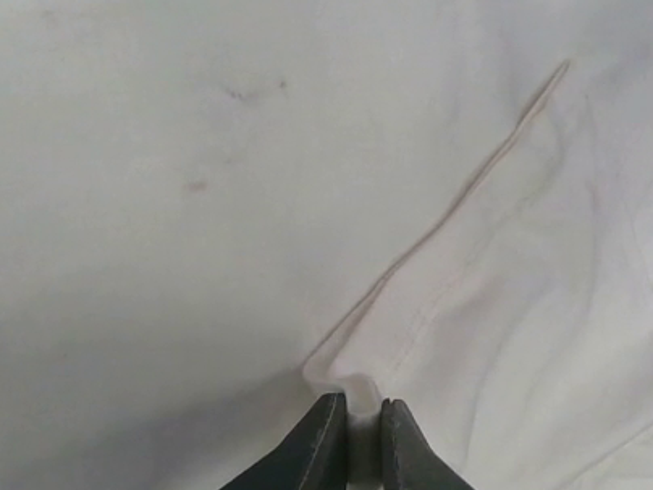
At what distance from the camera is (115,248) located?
0.471ft

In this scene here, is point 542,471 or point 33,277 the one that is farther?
point 542,471

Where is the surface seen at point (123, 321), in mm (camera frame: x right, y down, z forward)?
(-45, 17, 146)

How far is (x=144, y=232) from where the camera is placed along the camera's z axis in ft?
0.482

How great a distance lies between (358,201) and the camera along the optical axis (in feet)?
0.585

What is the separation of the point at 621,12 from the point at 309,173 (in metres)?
0.154

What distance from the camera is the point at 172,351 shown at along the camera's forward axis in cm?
15.3

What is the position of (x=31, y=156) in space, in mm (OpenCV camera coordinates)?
(-58, -17, 133)

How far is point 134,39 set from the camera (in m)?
0.142

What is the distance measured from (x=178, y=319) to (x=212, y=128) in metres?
0.045

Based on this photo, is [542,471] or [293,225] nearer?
[293,225]

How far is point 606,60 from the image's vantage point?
23.5 centimetres

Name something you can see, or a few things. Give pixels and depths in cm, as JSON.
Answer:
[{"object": "cream cloth", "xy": [194, 156], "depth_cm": 15.1}]

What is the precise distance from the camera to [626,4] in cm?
23.9

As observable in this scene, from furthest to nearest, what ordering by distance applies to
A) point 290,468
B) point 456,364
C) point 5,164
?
1. point 456,364
2. point 5,164
3. point 290,468

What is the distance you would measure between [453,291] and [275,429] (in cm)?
7.4

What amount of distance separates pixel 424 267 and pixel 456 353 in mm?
36

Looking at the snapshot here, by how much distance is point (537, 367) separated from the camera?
23.8 centimetres
